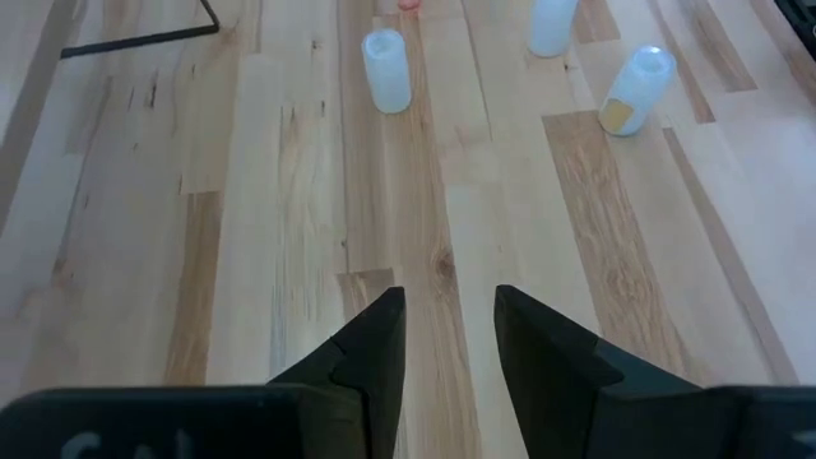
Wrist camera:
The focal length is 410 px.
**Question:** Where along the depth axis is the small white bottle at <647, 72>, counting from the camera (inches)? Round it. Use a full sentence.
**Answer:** The z-distance from the camera to the small white bottle at <647, 72> is 11in.

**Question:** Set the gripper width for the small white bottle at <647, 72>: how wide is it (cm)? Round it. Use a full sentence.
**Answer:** Width-wise, the small white bottle at <647, 72> comes in at 3cm.

